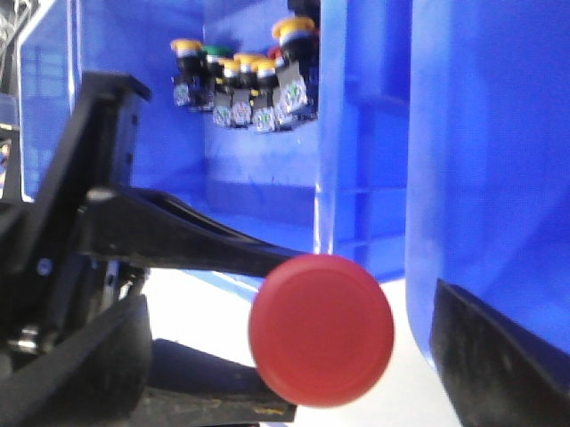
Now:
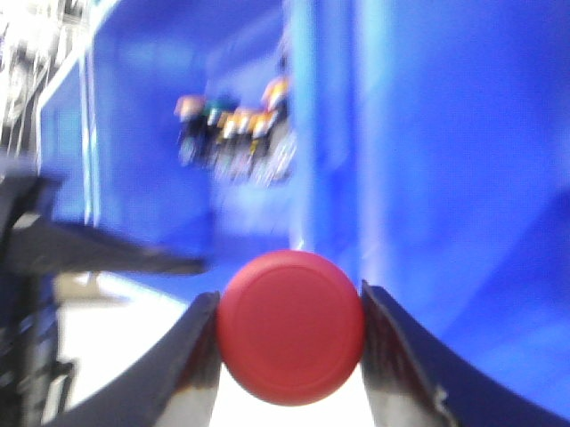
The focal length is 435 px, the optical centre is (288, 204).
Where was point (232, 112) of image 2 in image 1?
[230, 57]
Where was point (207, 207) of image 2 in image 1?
[200, 155]
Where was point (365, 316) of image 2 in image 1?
on the gripper
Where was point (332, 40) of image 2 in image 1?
out of view
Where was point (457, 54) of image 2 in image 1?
out of view
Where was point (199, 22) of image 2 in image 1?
out of view
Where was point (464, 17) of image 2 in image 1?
out of view
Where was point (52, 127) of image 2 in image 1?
[33, 66]
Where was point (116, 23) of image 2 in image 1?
out of view
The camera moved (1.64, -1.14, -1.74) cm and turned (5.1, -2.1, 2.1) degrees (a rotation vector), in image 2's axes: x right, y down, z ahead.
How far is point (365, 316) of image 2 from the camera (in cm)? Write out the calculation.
Match in image 1: it moves with the camera, so can't triangulate
Depth by eye ~ 10.1 cm
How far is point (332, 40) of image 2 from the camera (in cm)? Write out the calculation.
Match in image 1: out of view, so can't triangulate
Depth by eye ~ 21.0 cm
